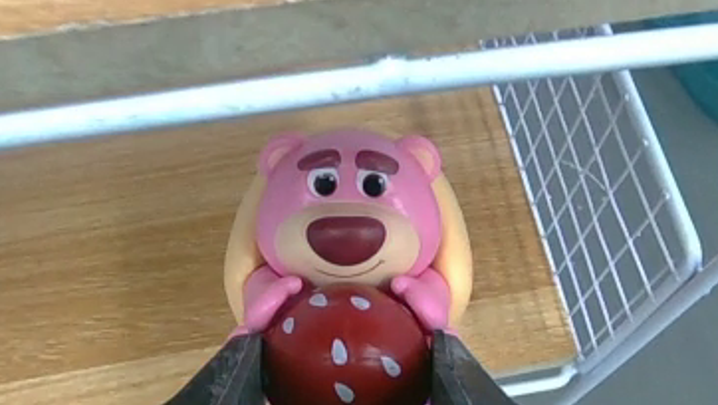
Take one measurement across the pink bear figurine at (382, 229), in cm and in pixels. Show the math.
True span ~ 4.9 cm
Endpoints: (232, 231), (464, 229)
Span in pixels = sqrt((464 - 232)**2 + (231 - 229)**2) = 232 px
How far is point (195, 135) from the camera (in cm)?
25.2
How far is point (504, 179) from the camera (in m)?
0.245
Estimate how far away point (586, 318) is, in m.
0.222
